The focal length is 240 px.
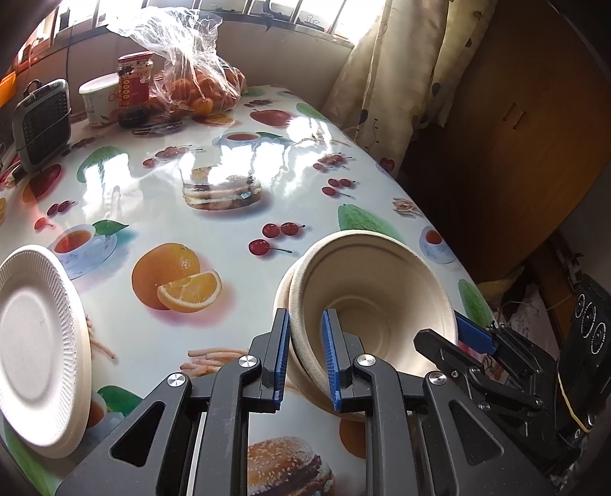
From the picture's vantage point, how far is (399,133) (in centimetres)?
51.8

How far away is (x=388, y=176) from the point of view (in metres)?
0.38

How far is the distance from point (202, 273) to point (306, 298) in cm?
9.8

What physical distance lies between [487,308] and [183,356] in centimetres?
40.4

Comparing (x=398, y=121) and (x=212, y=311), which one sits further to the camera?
(x=398, y=121)

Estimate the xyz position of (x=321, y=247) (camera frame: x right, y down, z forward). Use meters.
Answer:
(0.011, -0.006, 0.147)

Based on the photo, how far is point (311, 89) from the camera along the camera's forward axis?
2.073 feet

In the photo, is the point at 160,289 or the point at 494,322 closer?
the point at 160,289

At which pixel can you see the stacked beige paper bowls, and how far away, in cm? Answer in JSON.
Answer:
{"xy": [376, 301], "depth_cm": 18.5}

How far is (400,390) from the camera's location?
6.2 centimetres

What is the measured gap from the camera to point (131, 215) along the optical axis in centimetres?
19.4

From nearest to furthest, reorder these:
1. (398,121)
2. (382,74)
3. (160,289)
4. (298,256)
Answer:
(160,289), (298,256), (382,74), (398,121)

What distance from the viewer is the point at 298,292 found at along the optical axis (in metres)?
0.13

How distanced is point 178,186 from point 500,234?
3.305ft

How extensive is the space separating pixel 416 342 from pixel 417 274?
0.06 metres

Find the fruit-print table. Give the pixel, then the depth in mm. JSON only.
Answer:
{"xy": [214, 237], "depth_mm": 213}

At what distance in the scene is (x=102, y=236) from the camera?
0.17 metres

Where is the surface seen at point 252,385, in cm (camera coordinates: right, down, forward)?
(-1.8, 4.5, 7.2)

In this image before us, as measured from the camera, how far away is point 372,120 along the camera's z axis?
1.685 feet
